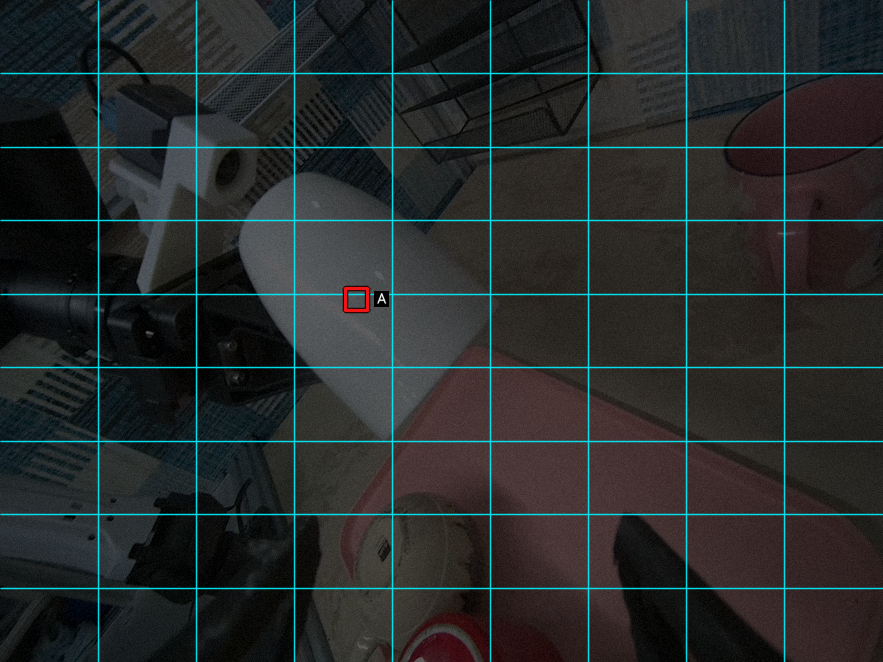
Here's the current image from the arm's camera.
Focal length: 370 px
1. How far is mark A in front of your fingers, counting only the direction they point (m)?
0.070m
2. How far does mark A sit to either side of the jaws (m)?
0.040m left
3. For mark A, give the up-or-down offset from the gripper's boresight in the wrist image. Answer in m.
0.032m up
